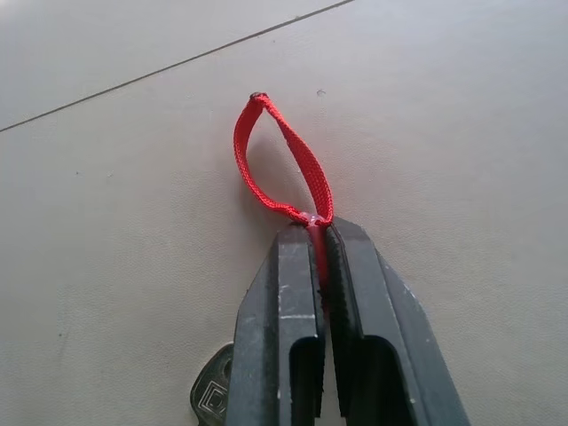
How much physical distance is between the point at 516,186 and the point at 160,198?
115mm

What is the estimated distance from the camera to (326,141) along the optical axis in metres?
0.120

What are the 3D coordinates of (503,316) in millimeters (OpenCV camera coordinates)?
(57, 27, 90)

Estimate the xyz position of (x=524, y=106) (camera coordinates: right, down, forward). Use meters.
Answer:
(0.084, -0.037, 0.120)

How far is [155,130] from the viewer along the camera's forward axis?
0.444ft

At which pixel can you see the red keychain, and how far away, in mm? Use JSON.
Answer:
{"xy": [282, 159], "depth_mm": 122}

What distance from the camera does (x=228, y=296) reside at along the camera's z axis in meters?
0.103

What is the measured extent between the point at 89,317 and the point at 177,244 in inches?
1.37

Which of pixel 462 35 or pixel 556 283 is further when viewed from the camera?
pixel 462 35

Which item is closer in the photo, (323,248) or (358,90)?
(323,248)

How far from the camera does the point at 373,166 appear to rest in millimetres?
114

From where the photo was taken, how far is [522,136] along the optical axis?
0.374 feet

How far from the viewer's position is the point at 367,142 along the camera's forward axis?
11.8 centimetres

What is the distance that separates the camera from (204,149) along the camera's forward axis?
0.127 meters

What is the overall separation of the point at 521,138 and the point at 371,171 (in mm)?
51

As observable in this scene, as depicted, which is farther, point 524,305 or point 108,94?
point 108,94

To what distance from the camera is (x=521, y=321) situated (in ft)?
0.290

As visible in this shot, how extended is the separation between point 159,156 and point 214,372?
7.8 centimetres
